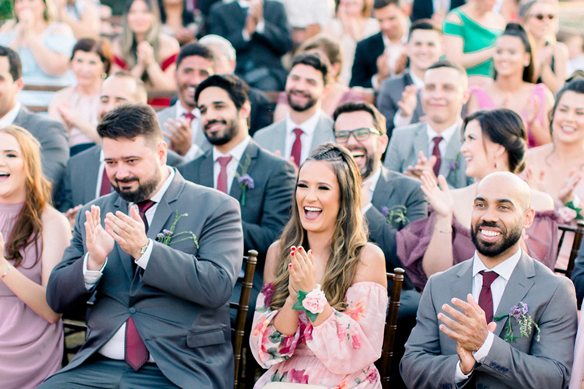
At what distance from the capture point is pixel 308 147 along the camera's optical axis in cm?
582

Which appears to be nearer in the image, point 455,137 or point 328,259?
point 328,259

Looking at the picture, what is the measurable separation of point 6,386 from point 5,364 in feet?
0.35

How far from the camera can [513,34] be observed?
608cm

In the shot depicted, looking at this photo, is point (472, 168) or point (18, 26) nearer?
point (472, 168)

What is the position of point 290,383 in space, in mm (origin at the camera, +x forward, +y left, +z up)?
(3716, 9, -836)

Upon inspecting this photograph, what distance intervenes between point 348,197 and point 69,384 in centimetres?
154

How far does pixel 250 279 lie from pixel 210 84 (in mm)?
1616

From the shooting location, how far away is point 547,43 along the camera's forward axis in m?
7.00

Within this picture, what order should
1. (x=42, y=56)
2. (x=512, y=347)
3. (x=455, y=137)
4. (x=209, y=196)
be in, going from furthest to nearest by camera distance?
(x=42, y=56) > (x=455, y=137) > (x=209, y=196) > (x=512, y=347)

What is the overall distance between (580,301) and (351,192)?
1.36 meters

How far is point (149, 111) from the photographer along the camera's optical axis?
3975 millimetres

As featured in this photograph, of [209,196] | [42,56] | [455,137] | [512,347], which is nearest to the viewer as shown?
[512,347]

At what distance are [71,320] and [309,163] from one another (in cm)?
171

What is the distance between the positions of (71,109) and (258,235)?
233 cm

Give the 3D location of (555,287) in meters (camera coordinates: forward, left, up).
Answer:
(3.51, -1.08, -0.38)

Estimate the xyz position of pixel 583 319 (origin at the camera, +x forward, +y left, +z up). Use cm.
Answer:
(356, -120, -51)

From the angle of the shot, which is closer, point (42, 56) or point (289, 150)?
point (289, 150)

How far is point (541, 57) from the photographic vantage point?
6906 mm

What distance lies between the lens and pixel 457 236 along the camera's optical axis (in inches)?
173

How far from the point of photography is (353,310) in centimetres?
369

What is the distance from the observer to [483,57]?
7.13 m

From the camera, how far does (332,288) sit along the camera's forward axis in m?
3.75
